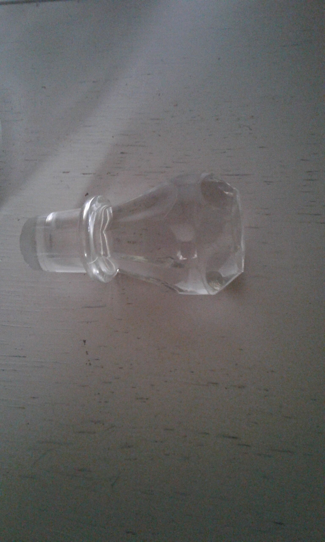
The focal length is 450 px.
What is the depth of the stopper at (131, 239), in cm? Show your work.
Edge pixels: (19, 238), (244, 238)
True span ≈ 8.4 cm
Span in pixels = 244 - 19 = 225 px
Depth = focal length · true span / span in pixels = 450 · 8.4 / 225 = 16.8 cm
